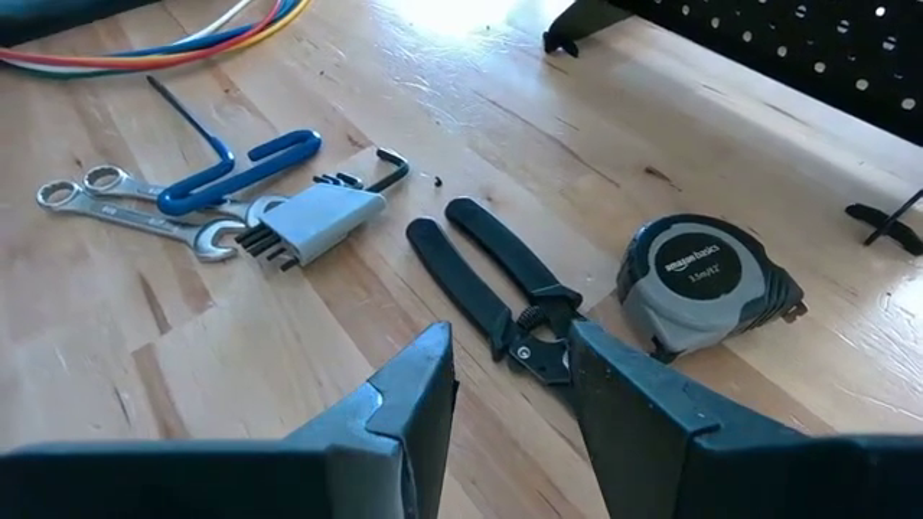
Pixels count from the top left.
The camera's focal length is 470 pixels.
### How far are you from the tape measure seen at (698, 281)? Measure from the fingertips.
About 12.5 centimetres

### Is the black pliers seen at (463, 284) located at the right of the gripper, in this picture?
No

### Let me know the depth of the black pliers seen at (463, 284).
About 23.2 centimetres

